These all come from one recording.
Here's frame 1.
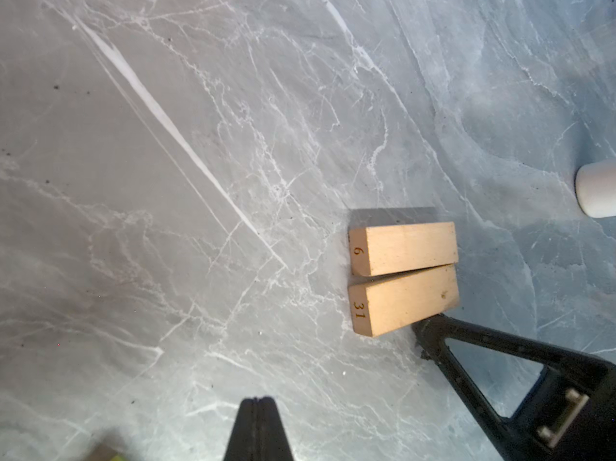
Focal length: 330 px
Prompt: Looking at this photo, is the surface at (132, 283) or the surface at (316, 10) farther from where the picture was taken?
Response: My answer is the surface at (316, 10).

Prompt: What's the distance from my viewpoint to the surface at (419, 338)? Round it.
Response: Looks like 0.21m.

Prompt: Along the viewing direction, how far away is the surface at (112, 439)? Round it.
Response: The camera is 0.12m from the surface at (112, 439).

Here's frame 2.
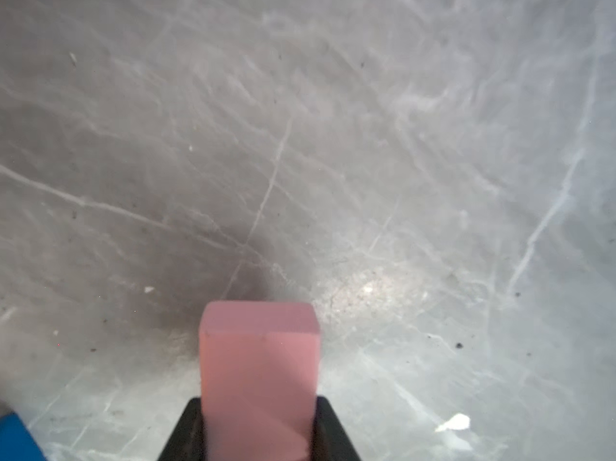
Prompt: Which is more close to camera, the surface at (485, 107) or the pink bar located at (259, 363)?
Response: The pink bar located at (259, 363), it seems.

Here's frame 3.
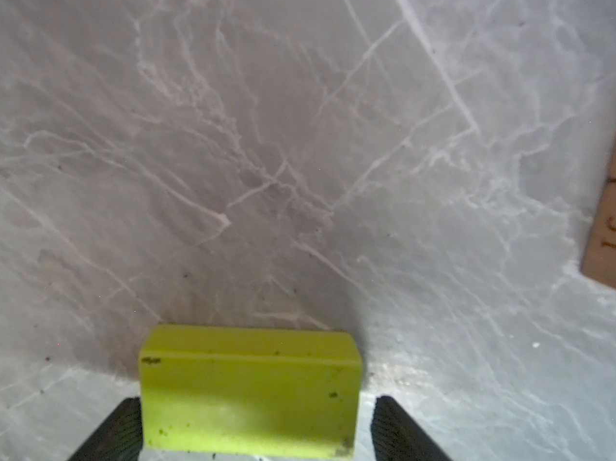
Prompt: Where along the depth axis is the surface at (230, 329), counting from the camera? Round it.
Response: Estimated at 0.10m.

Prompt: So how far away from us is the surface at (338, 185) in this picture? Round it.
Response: Depth: 0.09m.

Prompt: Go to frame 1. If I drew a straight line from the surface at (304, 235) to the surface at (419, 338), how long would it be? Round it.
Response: Around 0.10m, point to point.

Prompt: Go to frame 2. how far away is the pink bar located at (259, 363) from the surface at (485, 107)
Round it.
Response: roughly 0.10m

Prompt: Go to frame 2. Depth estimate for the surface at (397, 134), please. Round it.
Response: Roughly 0.11m.

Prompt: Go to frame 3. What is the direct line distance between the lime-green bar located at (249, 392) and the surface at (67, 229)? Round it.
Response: Roughly 0.07m in a straight line.

